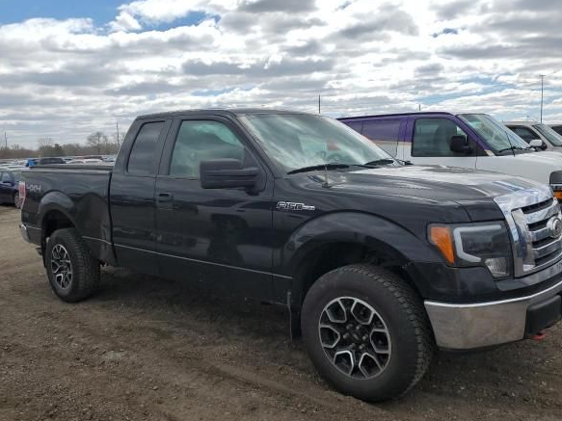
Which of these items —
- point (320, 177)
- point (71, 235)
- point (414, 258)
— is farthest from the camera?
point (71, 235)

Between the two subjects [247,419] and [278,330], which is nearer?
[247,419]

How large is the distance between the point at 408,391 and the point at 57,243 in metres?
4.00

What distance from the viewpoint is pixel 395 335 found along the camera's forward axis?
10.0 ft

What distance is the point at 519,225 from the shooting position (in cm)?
308

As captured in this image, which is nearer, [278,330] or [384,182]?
[384,182]

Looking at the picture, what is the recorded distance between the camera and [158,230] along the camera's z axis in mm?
4524

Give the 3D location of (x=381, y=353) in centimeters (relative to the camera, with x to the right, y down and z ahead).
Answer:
(60, 86, 317)

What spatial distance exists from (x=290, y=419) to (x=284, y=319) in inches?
72.5

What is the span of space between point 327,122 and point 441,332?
239 centimetres

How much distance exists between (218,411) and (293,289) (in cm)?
93

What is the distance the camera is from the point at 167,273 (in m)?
4.57

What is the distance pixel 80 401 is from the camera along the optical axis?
11.2ft

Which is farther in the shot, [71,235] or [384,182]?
[71,235]

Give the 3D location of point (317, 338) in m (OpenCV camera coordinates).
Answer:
(0.24, 0.83, 3.43)

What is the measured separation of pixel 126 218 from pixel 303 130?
1.80 metres

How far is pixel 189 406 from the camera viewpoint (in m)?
3.31

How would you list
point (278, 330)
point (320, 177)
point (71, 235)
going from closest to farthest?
point (320, 177) < point (278, 330) < point (71, 235)

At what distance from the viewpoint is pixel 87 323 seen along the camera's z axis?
16.4 ft

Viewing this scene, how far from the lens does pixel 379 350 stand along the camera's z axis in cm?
318

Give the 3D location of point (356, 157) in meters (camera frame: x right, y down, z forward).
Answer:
(0.62, -0.44, 4.34)

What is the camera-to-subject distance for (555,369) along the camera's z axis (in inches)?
145

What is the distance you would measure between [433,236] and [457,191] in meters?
0.39
